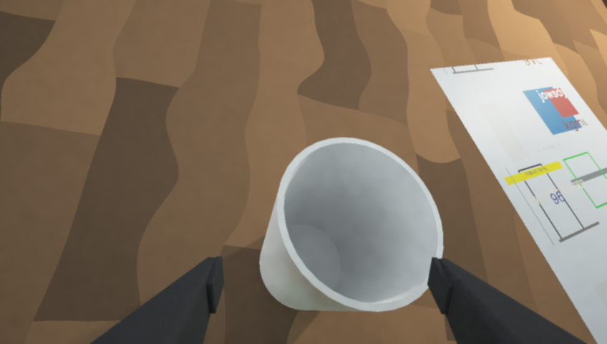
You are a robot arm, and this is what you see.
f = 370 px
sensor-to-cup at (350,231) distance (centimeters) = 22.8
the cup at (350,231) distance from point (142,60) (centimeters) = 19.3
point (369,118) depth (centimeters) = 31.4
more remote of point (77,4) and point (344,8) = point (344,8)
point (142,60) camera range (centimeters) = 26.8
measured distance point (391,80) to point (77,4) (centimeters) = 26.5
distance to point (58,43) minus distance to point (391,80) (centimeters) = -9.4
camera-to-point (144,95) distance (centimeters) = 25.5
